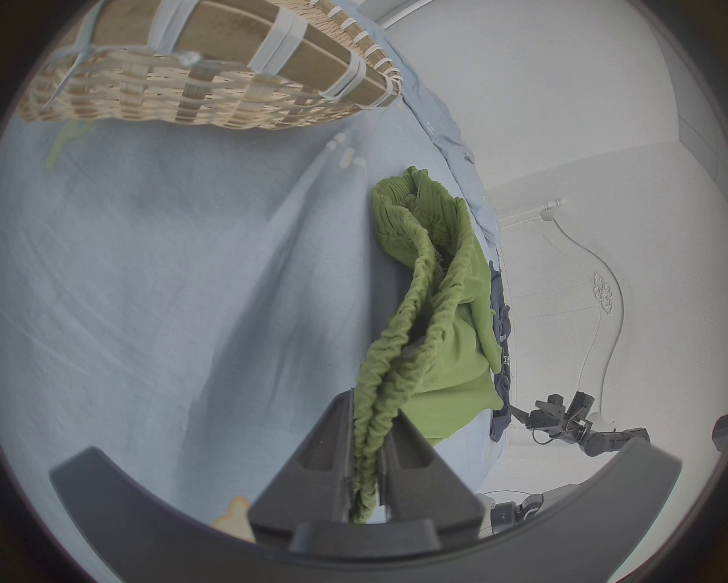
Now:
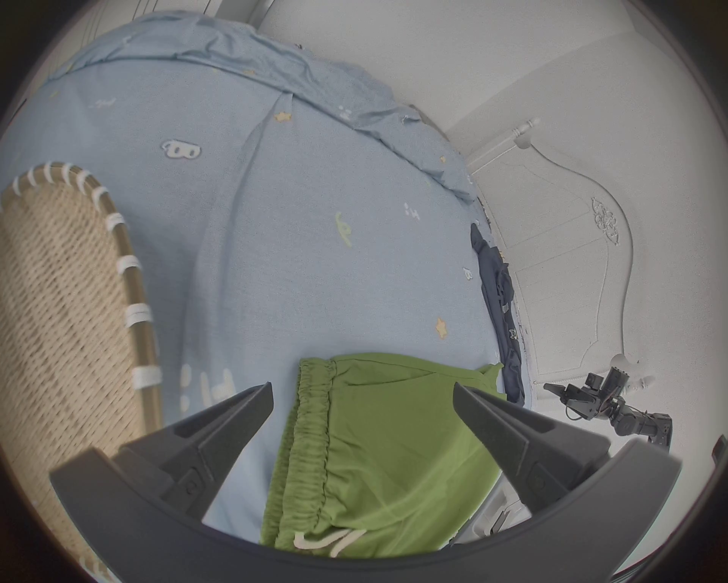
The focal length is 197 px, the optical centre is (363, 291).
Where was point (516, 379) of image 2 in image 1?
[504, 396]
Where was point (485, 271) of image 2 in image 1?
[495, 296]
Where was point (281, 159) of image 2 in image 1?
[398, 123]
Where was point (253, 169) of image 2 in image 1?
[385, 114]
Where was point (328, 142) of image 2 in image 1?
[419, 136]
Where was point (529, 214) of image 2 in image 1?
[537, 274]
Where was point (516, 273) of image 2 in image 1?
[515, 321]
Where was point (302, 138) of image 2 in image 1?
[407, 123]
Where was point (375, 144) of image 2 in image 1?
[442, 160]
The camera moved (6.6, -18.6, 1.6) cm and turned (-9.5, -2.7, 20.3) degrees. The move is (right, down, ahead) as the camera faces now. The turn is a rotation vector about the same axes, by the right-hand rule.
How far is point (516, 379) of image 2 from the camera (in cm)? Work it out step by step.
Same point in image 1: (504, 396)
Lens distortion: too large to triangulate
Depth ≈ 45.0 cm
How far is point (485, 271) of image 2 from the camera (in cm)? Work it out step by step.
Same point in image 1: (495, 296)
Lens distortion: too large to triangulate
Depth ≈ 56.6 cm
